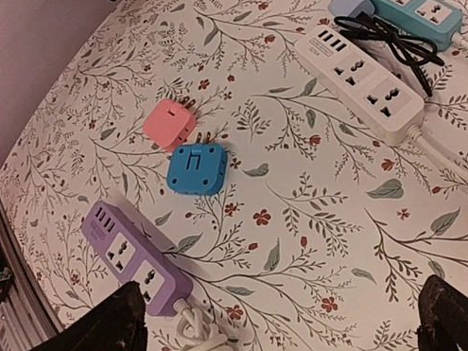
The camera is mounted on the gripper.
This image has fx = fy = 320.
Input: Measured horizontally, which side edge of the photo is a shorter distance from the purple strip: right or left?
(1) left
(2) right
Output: (1)
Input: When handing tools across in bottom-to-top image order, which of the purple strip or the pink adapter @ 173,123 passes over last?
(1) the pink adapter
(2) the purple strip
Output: (1)
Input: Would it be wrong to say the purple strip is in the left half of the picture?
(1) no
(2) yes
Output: (1)
